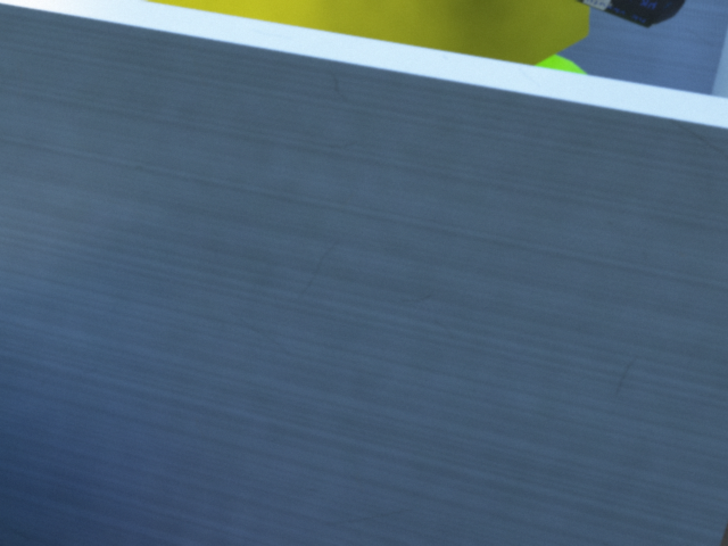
Query: At what distance from the camera does the spot at (258, 269) appear, in cm?
Result: 25.6 cm
Query: Of the two, the spot at (519, 479) and the spot at (232, 537), which is closest to the camera?
Result: The spot at (519, 479)
Query: Estimate the distance from the camera to the spot at (145, 452). Report lengths in cm.
Result: 30.7 cm
Query: How far does the spot at (255, 385) lie from the point of view of this shot, in cm?
Result: 27.8 cm
Query: For the log: distance between the spot at (232, 537) and the spot at (336, 205), in cm?
Result: 12.0 cm
